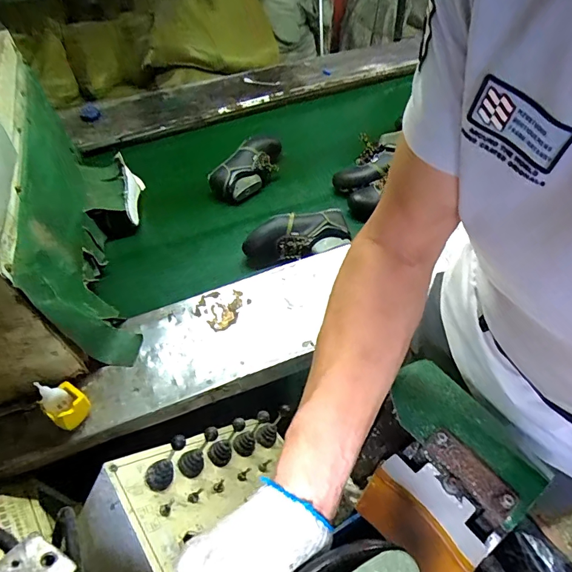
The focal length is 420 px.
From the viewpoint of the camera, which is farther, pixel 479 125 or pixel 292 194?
pixel 292 194

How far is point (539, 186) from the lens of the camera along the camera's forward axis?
0.253 meters

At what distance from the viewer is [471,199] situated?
0.311 m

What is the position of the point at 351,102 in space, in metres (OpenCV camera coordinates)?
(0.224, -0.632, 1.436)

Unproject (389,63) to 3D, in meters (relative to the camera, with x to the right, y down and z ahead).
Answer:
(0.381, -0.822, 1.543)

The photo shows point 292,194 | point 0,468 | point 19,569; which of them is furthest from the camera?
point 292,194

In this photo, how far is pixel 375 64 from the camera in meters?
1.536

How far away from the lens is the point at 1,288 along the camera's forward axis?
0.602m

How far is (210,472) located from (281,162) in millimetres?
913

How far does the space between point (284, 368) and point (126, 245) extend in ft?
1.790

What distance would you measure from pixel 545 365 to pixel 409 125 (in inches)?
9.49

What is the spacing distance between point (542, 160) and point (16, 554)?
1.435 ft

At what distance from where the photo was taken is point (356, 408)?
348 mm

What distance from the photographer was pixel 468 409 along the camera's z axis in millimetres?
450

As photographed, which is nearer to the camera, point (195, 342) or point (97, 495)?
point (97, 495)

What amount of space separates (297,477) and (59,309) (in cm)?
58.6

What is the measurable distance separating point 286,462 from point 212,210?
0.906m

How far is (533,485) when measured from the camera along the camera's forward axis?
1.285ft

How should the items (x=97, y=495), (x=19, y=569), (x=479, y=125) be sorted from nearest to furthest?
(x=479, y=125) → (x=19, y=569) → (x=97, y=495)

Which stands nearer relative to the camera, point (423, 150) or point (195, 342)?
point (423, 150)

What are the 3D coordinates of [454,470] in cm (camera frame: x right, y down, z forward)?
(15.5, 17.0, 38.5)

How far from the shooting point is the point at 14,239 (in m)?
0.677

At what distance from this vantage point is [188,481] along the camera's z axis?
642 mm
